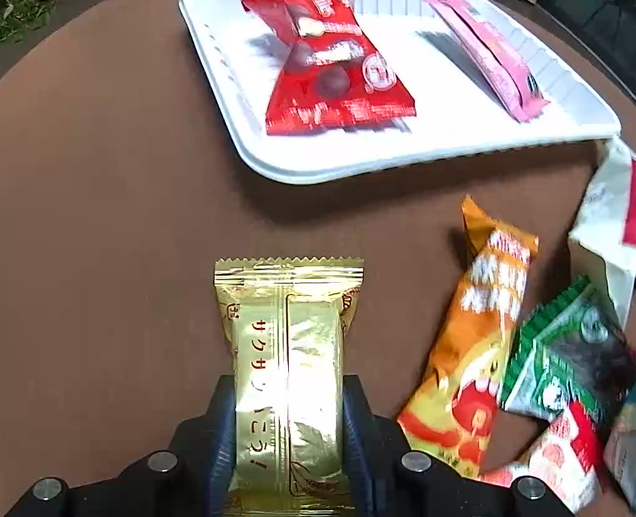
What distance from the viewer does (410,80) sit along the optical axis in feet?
0.86

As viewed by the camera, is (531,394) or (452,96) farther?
(452,96)

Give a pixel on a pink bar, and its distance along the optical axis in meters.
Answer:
[489, 57], 0.259 meters

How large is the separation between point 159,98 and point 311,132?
0.10 m

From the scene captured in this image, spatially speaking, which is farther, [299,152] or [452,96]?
[452,96]

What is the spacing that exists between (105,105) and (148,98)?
0.095 ft

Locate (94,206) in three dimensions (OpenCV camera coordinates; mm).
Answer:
(-110, -28, 169)

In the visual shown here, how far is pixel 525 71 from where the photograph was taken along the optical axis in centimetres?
26.0

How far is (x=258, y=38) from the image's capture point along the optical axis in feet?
0.83

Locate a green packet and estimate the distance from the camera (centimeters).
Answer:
(564, 352), 15.5 centimeters

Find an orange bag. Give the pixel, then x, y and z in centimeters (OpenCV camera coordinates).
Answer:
(476, 340), at (6.5, 3.2, 14.7)

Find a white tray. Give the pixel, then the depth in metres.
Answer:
(338, 164), 0.154 metres

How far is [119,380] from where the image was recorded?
13.2cm

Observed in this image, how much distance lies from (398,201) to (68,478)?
0.20 metres

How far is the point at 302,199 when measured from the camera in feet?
0.61

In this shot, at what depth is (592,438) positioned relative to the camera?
0.13 meters

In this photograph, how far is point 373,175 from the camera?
202mm

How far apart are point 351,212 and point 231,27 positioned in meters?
0.19

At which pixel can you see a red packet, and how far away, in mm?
[332,70], 197 mm

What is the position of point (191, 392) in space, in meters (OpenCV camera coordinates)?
(-0.048, 0.050, 0.136)

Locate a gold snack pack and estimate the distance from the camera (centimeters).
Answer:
(288, 384), 10.5 centimeters

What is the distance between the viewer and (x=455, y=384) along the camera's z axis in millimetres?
140

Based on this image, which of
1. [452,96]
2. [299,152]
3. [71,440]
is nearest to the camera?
[71,440]
